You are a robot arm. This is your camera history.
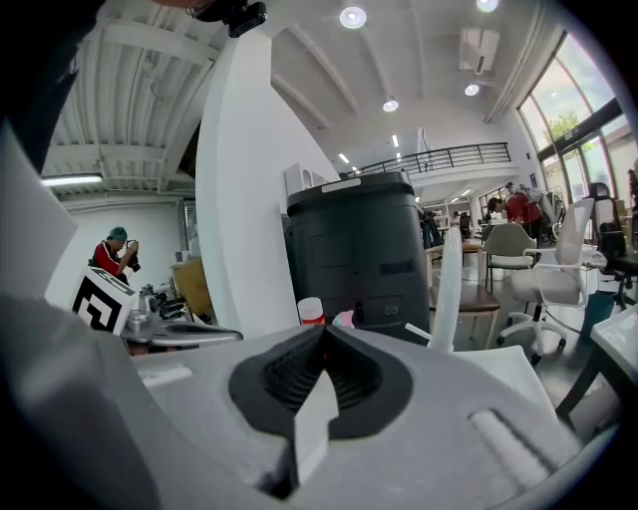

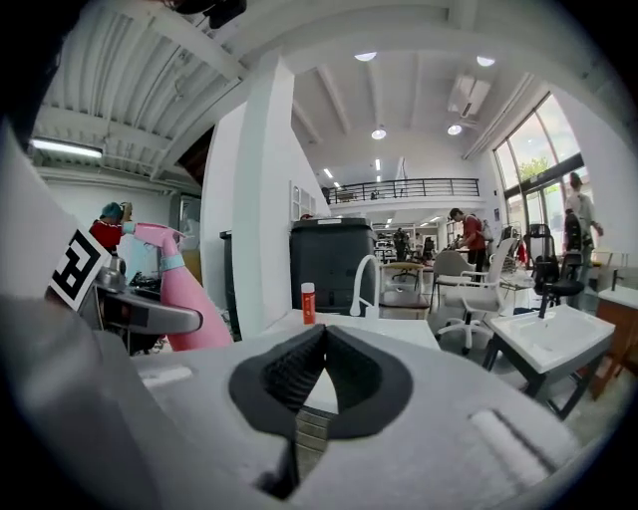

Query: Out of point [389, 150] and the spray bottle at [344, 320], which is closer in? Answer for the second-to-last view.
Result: spray bottle at [344, 320]
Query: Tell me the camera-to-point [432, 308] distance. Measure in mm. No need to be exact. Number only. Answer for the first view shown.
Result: 657
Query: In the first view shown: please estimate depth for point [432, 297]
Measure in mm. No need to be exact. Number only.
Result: 754
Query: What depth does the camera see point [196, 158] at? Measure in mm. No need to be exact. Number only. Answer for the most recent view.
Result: 1736
